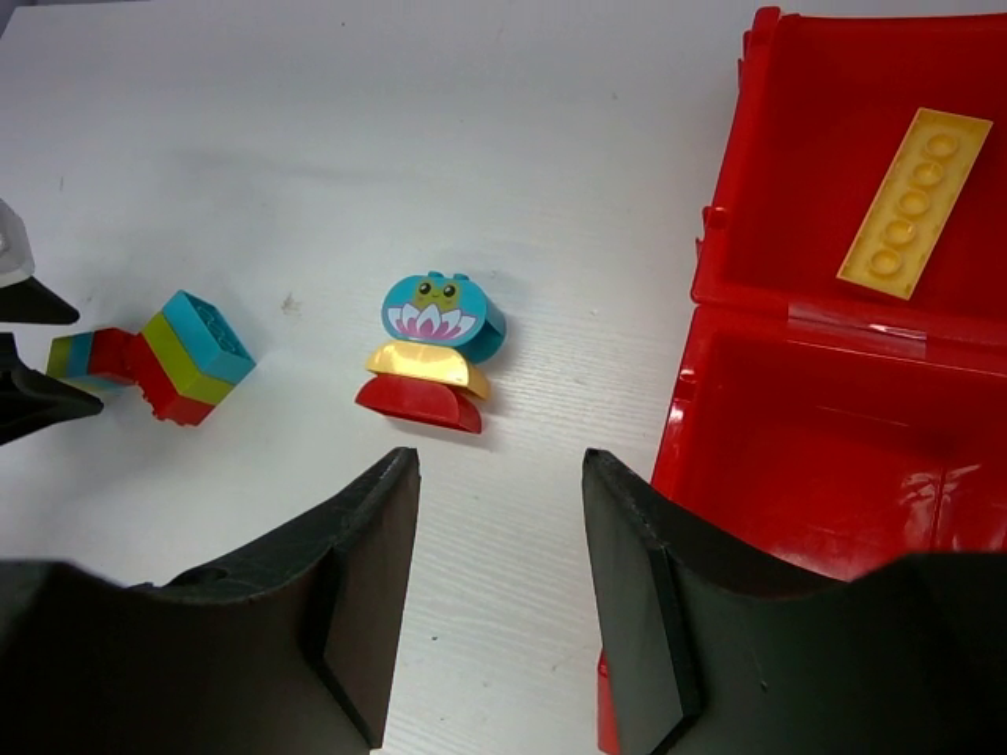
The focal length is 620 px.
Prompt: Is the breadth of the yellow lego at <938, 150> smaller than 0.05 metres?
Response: Yep

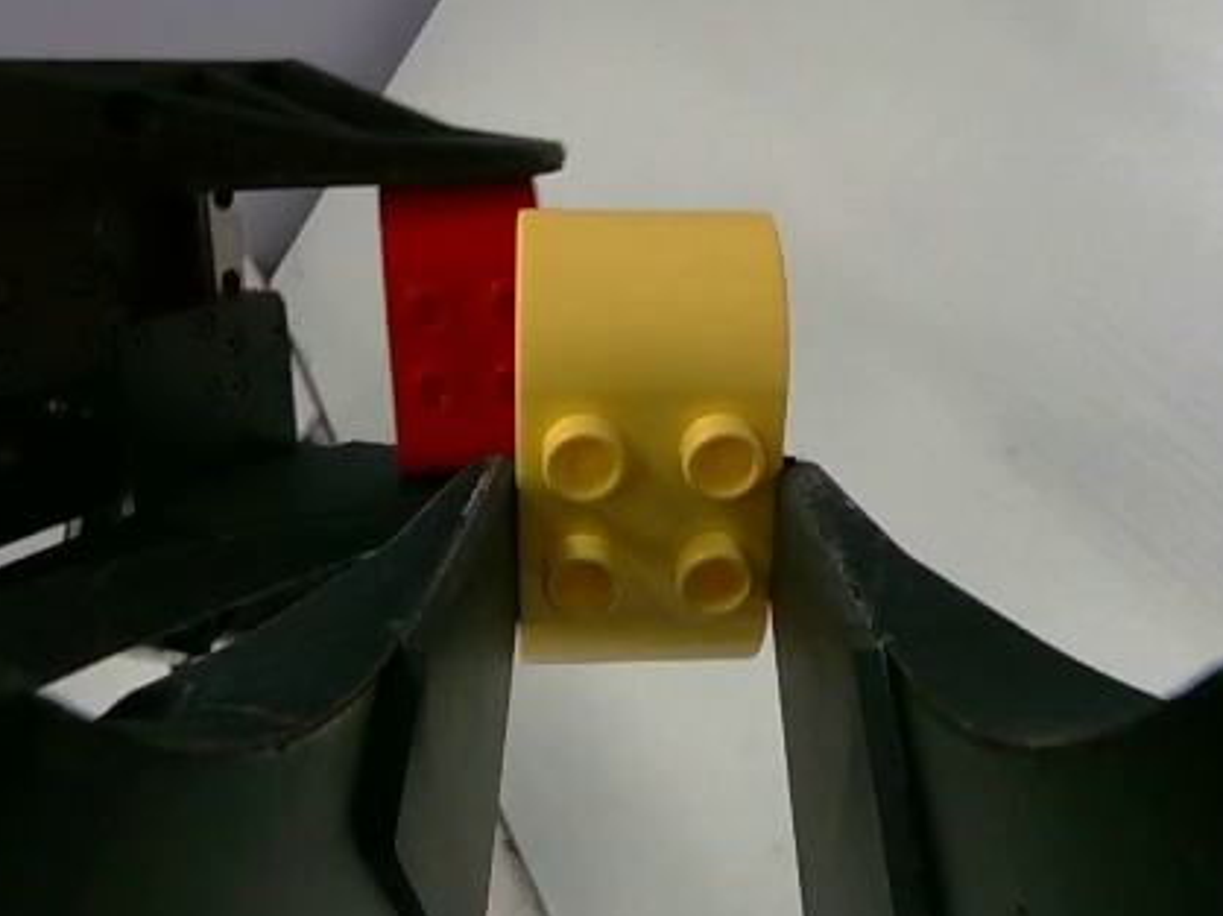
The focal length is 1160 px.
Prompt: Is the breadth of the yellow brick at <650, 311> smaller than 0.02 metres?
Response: Nope

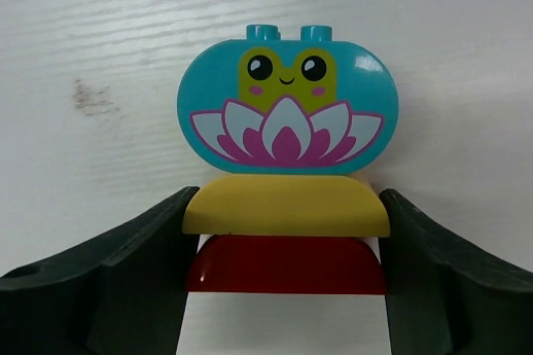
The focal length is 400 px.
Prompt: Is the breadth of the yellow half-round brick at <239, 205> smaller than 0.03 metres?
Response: Yep

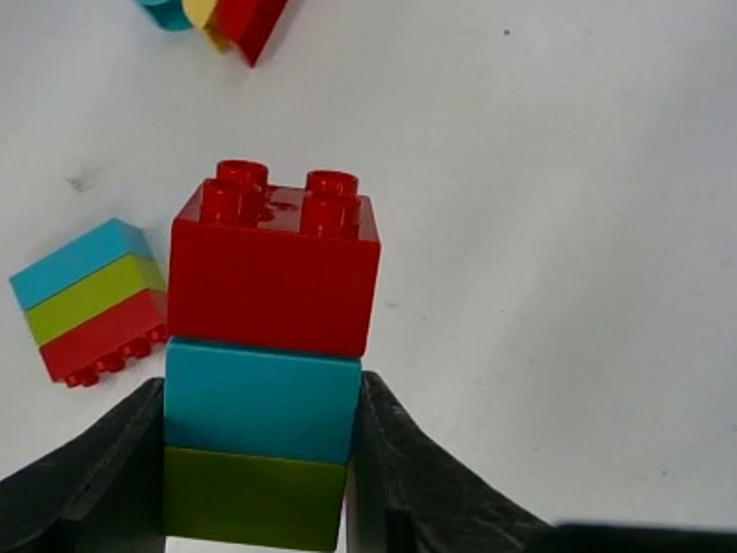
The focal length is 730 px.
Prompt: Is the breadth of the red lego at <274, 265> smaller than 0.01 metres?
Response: Nope

